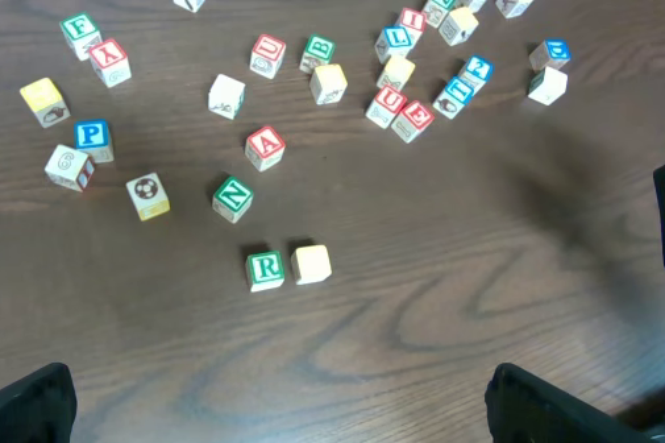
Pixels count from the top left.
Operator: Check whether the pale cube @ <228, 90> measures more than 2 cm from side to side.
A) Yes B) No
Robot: A) Yes
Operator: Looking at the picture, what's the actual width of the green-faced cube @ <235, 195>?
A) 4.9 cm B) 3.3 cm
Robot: B) 3.3 cm
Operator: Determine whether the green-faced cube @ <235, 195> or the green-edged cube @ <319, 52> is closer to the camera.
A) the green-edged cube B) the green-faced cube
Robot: B) the green-faced cube
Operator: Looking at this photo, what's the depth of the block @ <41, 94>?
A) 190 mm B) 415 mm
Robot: B) 415 mm
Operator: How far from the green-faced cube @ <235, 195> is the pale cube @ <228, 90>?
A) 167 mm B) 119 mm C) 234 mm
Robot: B) 119 mm
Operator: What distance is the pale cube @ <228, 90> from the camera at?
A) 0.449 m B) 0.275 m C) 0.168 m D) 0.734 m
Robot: A) 0.449 m
